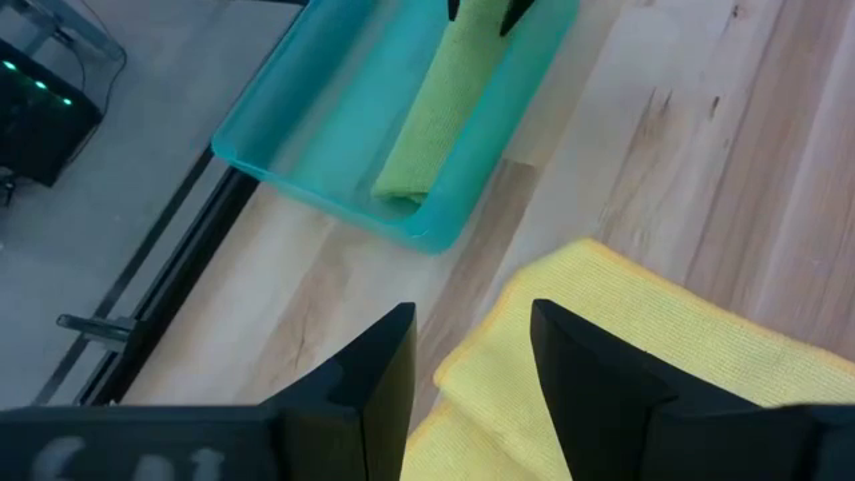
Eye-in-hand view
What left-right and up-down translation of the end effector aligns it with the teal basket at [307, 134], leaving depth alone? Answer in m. 0.114 left, 0.019 up
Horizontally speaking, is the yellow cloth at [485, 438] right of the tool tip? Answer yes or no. Yes
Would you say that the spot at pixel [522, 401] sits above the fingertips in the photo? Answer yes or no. No
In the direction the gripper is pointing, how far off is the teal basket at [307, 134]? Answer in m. 0.275
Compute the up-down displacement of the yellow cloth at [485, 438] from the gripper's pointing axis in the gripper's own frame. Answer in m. 0.121 down
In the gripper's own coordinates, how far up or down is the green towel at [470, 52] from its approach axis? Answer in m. 0.079 up
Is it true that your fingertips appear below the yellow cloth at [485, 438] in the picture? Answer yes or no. No
